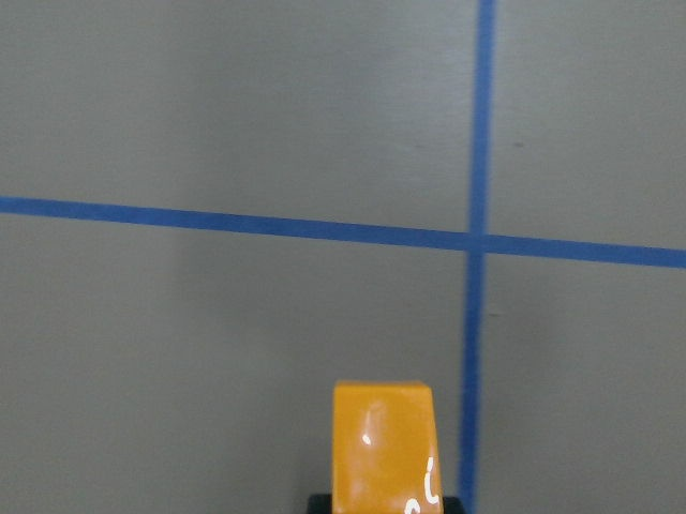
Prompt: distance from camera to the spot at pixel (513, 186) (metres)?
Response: 0.267 m

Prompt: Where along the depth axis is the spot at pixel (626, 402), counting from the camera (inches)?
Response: 9.9 in

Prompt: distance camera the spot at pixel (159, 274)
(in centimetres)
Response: 26.9 cm

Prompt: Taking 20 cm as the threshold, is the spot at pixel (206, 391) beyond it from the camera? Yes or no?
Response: yes

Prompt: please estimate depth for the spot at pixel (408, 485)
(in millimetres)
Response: 146 mm

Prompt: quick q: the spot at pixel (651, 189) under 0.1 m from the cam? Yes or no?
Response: no

